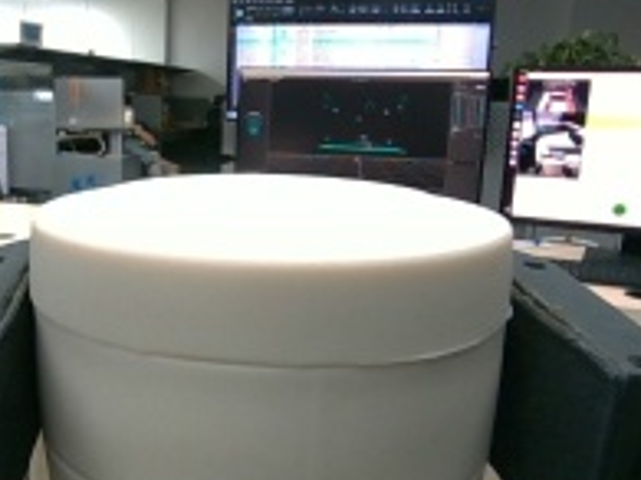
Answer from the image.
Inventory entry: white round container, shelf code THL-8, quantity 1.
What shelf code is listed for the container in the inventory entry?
THL-8
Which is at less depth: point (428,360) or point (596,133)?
point (428,360)
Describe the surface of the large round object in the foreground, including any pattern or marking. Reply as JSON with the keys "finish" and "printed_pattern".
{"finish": "smooth and plain", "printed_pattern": false}
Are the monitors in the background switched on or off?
The monitors are switched on.
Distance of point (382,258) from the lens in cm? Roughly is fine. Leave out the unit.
7
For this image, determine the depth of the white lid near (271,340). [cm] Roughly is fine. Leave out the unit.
7
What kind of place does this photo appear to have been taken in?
It looks like an office or lab workspace with computer screens on desks.
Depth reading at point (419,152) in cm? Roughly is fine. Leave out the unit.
178
